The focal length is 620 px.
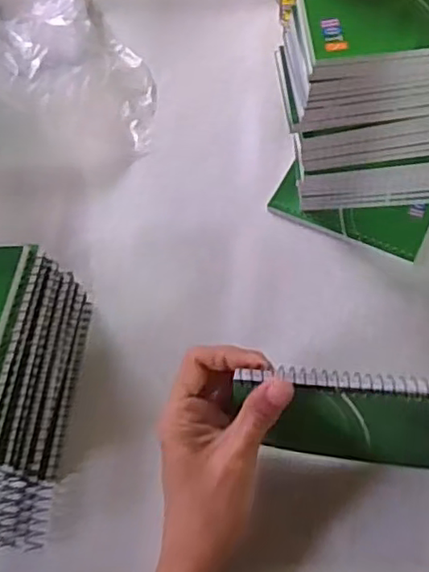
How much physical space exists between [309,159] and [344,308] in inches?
4.67

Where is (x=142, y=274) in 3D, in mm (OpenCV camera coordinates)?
(-54, -15, 514)

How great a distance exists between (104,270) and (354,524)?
0.26 meters

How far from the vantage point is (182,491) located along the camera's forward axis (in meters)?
0.38

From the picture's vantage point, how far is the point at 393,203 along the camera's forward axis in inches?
19.30

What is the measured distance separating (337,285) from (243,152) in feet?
0.51

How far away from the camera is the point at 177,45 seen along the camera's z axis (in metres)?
0.63

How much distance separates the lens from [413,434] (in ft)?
1.34

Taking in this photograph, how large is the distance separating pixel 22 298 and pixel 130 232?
0.426ft

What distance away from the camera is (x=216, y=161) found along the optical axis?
0.55 meters

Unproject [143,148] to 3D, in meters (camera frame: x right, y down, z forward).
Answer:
(-0.064, -0.130, 0.569)

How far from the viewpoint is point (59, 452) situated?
471 mm

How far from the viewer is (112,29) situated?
0.64m

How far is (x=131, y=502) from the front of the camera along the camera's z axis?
1.508 ft

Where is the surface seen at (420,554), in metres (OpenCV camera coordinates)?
(0.130, 0.158, 0.412)

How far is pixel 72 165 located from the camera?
573 millimetres
